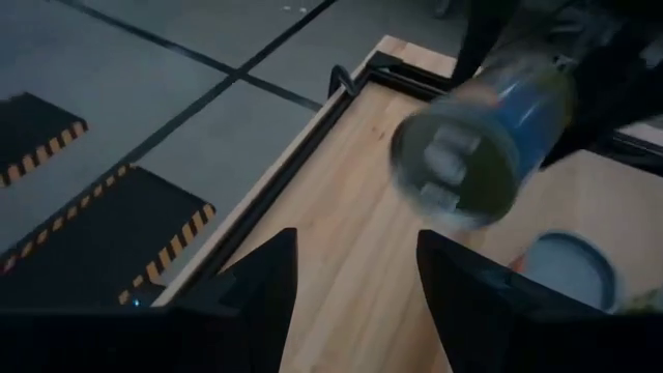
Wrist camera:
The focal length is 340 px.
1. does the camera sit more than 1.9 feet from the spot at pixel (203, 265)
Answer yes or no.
No
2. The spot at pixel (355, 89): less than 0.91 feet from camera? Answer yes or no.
No
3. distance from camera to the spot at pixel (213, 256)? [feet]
1.4 feet
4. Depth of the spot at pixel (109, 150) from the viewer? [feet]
5.2 feet
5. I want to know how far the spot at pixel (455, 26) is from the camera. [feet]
8.5 feet
